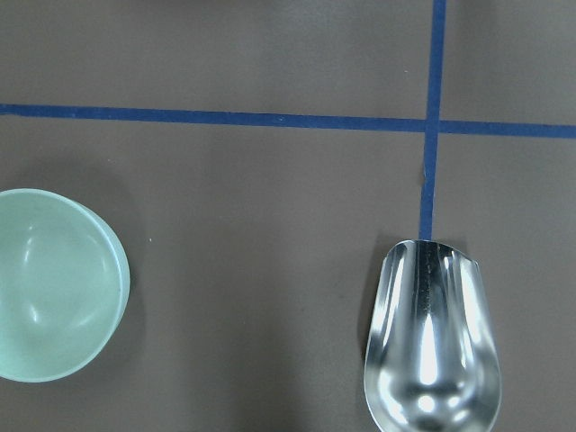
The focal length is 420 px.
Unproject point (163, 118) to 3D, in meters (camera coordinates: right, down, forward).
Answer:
(-0.102, -0.078, 0.338)

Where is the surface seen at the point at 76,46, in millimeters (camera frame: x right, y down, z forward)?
(-174, -138, 339)

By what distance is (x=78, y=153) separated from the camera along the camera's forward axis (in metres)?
0.344

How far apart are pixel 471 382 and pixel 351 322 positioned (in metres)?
0.096

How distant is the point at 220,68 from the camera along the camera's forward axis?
334 millimetres

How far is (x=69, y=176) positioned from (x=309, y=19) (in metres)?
0.234

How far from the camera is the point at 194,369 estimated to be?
344 mm

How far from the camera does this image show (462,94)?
1.066 ft

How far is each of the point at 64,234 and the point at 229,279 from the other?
5.48 inches

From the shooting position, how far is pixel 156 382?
0.346 metres

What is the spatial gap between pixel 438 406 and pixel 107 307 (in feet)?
0.879

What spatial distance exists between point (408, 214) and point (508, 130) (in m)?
0.101

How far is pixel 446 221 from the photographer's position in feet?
1.080

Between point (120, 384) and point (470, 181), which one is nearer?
point (470, 181)

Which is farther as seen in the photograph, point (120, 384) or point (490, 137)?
point (120, 384)

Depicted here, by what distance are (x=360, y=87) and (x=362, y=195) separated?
85mm

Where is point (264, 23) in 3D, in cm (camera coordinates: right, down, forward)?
(-2.0, -15.2, 33.1)

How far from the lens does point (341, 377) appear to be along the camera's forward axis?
0.338m

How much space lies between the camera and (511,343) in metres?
0.330

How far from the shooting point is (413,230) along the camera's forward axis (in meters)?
0.331
